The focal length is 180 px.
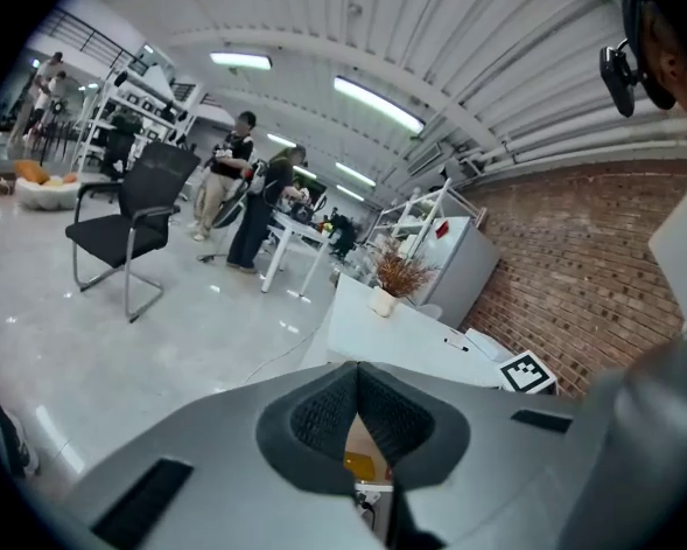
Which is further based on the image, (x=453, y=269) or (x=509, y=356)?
(x=453, y=269)

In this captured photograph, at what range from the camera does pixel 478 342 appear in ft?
2.69

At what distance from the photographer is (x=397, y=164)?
11.148 feet

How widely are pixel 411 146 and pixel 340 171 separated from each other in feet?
8.54

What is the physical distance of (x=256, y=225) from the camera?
1.83m

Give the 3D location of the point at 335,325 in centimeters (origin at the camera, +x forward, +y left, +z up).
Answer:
(39.4, 1.9, -11.4)

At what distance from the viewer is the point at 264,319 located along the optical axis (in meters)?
1.42

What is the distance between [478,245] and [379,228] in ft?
8.91

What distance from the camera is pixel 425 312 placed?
1.22 meters

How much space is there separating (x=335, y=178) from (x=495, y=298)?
16.144ft

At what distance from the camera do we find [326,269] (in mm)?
4053

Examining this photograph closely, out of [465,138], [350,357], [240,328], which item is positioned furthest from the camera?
[465,138]

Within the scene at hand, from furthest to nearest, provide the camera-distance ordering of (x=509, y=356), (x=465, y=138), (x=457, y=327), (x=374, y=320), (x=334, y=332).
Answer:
(x=465, y=138)
(x=457, y=327)
(x=509, y=356)
(x=374, y=320)
(x=334, y=332)

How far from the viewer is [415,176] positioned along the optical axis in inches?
123.68

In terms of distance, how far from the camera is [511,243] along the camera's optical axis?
126.6 centimetres

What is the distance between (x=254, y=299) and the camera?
1.61m

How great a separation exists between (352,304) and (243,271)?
6.216 feet

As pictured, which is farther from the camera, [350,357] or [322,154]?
[322,154]

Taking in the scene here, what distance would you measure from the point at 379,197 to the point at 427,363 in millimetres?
5138

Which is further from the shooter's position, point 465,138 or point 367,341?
point 465,138

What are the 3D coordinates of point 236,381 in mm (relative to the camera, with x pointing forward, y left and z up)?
(798, 584, -569)

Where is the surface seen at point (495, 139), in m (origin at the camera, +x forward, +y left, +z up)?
(1.362, -1.783, 1.636)

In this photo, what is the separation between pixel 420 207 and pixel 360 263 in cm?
159.4
